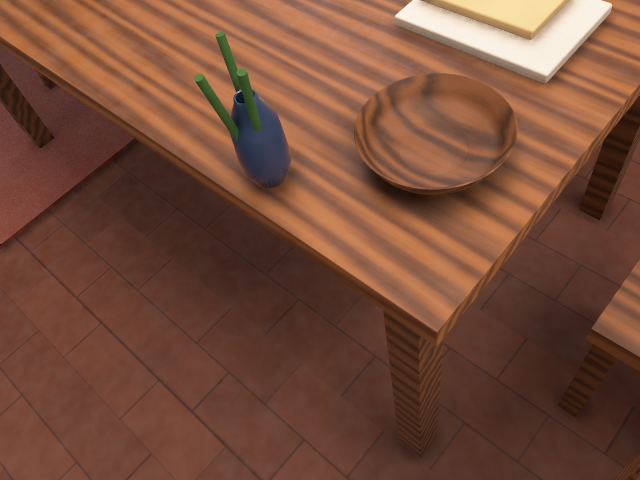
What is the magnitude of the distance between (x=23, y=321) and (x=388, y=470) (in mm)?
1256

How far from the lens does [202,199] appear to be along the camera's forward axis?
207.7 cm

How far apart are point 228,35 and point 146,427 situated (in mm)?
1076

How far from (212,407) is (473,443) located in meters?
0.712

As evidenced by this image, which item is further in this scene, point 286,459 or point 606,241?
point 606,241

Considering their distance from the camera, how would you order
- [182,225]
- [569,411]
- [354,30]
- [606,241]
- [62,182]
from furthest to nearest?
[62,182] → [182,225] → [606,241] → [569,411] → [354,30]

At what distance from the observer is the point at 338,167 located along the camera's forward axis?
3.290 ft

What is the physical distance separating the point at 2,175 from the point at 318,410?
1.584 meters

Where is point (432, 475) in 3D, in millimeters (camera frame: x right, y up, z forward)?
(281, -588, 1450)

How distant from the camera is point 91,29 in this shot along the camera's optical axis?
4.440ft

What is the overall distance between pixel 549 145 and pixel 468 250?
0.250m

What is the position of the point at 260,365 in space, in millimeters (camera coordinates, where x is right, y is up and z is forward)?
(-173, -364, 1684)

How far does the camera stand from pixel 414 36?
46.06 inches

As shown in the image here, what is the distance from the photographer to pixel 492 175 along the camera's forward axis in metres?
0.945

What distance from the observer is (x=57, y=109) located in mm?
2450

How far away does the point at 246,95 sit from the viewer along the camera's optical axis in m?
0.808

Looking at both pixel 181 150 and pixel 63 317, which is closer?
pixel 181 150

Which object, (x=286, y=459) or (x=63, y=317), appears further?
(x=63, y=317)

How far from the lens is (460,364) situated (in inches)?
62.96

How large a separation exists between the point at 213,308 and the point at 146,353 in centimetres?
23.9

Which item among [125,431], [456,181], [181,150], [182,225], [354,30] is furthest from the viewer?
[182,225]

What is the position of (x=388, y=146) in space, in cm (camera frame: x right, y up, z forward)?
(11.7, 16.0, 99.6)

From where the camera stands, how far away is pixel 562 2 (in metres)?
1.097
